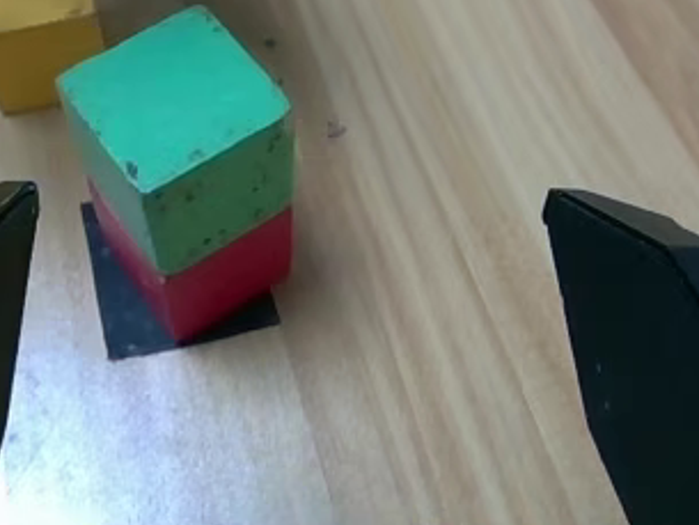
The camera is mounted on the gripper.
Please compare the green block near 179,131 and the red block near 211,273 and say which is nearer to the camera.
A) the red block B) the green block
B
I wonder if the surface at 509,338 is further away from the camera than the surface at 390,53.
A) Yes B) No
B
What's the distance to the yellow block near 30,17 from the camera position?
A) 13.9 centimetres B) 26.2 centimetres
B
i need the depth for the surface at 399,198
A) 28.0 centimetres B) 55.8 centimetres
A
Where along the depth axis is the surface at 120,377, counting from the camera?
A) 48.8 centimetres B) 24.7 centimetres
B
